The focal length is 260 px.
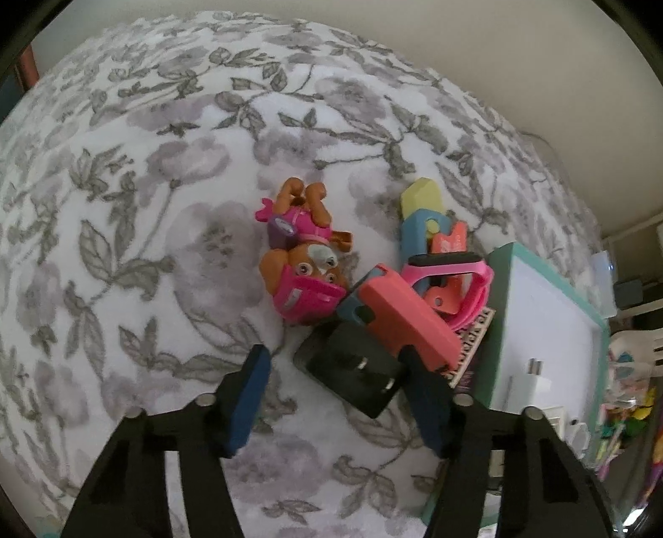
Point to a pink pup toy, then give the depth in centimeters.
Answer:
[303, 268], 12.3 centimeters

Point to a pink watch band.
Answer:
[451, 272]

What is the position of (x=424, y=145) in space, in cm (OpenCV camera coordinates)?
(8.8, -11.8, 21.5)

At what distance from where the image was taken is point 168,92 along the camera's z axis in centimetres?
17.1

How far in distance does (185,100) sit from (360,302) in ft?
0.693

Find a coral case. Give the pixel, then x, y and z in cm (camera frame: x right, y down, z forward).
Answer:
(400, 319), at (3.4, 2.4, 12.1)

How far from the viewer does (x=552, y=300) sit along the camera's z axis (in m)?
0.206

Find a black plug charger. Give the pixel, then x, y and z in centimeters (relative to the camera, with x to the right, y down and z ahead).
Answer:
[346,369], at (0.6, 3.9, 9.5)

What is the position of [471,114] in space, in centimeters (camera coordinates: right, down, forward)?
(18.7, -21.2, 26.6)

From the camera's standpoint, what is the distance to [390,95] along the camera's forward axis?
0.746 ft

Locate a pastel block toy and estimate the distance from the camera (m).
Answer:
(421, 213), 0.168 m

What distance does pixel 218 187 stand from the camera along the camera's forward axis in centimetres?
15.7

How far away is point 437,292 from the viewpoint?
0.491ft

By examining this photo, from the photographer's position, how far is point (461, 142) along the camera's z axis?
0.233 m

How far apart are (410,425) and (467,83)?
47.3 cm

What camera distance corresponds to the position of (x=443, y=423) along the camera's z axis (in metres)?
0.065

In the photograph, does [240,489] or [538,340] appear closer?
[240,489]

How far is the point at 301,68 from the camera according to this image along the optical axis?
0.695 feet

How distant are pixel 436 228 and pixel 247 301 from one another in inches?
5.17

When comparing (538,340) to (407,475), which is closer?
(407,475)

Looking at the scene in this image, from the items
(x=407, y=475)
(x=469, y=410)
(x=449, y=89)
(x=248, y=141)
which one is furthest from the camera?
(x=449, y=89)

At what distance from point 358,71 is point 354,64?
0.017 m
